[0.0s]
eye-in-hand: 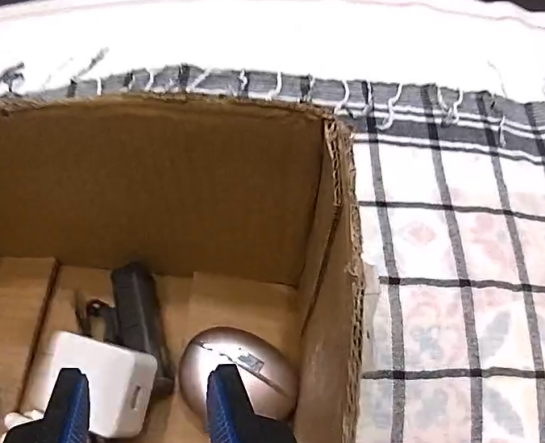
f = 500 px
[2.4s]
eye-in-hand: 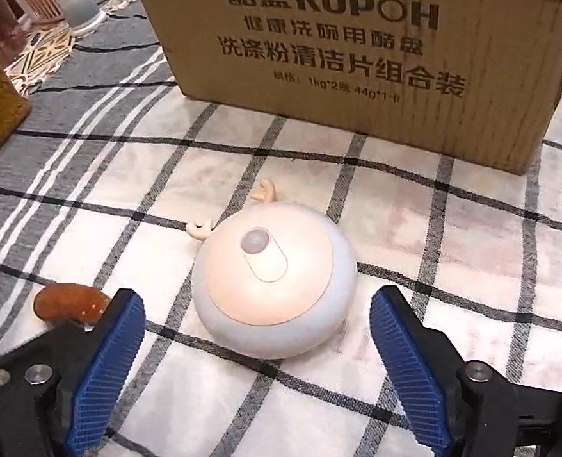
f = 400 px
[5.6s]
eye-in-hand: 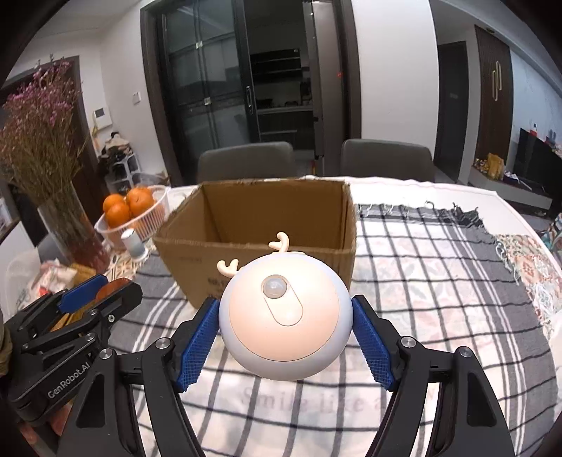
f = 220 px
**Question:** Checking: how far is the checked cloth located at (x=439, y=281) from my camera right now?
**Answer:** Relative to the camera, the checked cloth located at (x=439, y=281) sits at a depth of 30.5 cm.

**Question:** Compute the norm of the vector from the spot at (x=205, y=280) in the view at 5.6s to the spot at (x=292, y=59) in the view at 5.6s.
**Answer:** The real-world distance between the spot at (x=205, y=280) in the view at 5.6s and the spot at (x=292, y=59) in the view at 5.6s is approximately 364.1 cm.

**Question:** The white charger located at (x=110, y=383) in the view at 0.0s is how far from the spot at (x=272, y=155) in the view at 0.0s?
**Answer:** The direct distance between the spot at (x=272, y=155) in the view at 0.0s and the white charger located at (x=110, y=383) in the view at 0.0s works out to 13.1 cm.

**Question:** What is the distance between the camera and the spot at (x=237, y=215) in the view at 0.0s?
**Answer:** From where the picture was taken, the spot at (x=237, y=215) in the view at 0.0s is about 24.1 cm away.

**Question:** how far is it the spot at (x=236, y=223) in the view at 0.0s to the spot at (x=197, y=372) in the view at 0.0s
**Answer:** Between the spot at (x=236, y=223) in the view at 0.0s and the spot at (x=197, y=372) in the view at 0.0s, the distance is 7.7 cm.

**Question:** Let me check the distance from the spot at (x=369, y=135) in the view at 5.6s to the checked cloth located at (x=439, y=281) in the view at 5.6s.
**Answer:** Measured in 3D, the distance from the spot at (x=369, y=135) in the view at 5.6s to the checked cloth located at (x=439, y=281) in the view at 5.6s is 127.4 cm.

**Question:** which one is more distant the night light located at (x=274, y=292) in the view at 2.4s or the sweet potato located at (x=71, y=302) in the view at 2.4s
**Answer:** When the night light located at (x=274, y=292) in the view at 2.4s and the sweet potato located at (x=71, y=302) in the view at 2.4s are compared by camera distance, the farther is the sweet potato.

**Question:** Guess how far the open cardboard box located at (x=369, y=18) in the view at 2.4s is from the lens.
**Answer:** From where the picture was taken, the open cardboard box located at (x=369, y=18) in the view at 2.4s is about 15.0 cm away.

